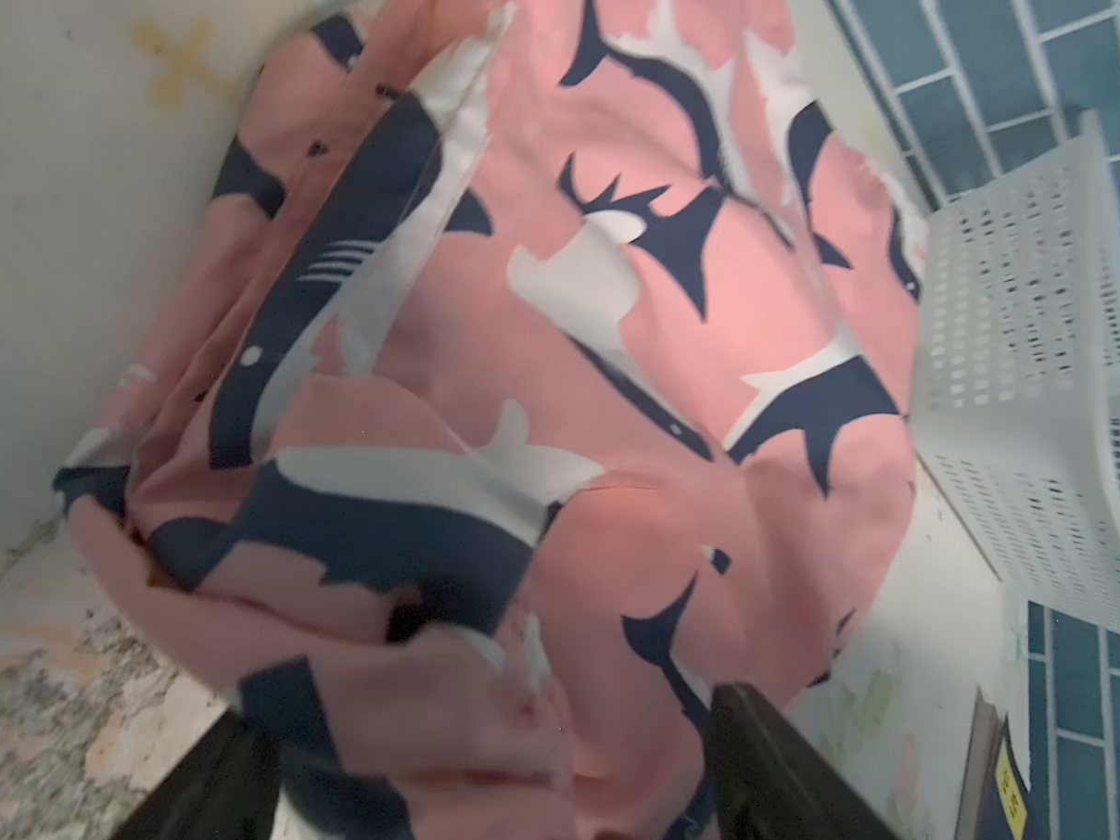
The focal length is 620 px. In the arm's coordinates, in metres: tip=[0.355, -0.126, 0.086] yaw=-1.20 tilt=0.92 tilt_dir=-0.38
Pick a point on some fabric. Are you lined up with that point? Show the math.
Fabric: pixel (587, 310)
Where the gripper would land, going straight down: (291, 593)
Offset right in the image ≈ 0.082 m
Offset up in the image ≈ 0.072 m
Image right, in the arm's axes = (cos(yaw), sin(yaw)) = (cos(-1.20), sin(-1.20)) = (0.362, -0.932)
Image up, in the arm's axes = (-sin(yaw), cos(yaw)) = (0.932, 0.362)
Move = offset right · image right + offset up · image up = 0.082 · (0.362, -0.932) + 0.072 · (0.932, 0.362) = (0.097, -0.050) m
New position = tip + move = (0.355, -0.126) + (0.097, -0.050) = (0.452, -0.176) m
Distance to move = √(0.097² + (-0.050)²) = 0.109 m
Lined up (within 0.02 m)? 0.109 ≥ 0.02, so no
